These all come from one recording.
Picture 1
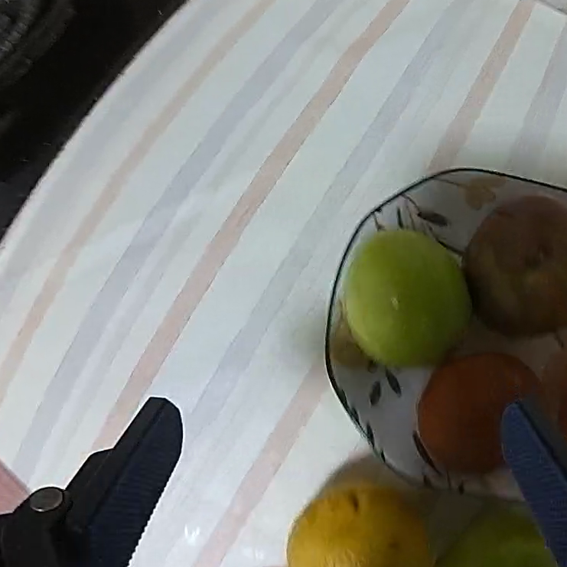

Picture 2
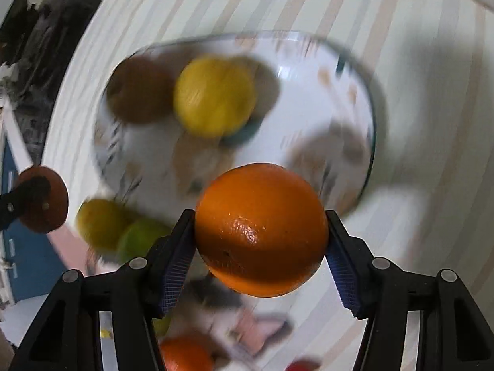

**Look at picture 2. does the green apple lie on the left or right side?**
Left

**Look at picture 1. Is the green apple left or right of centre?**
Right

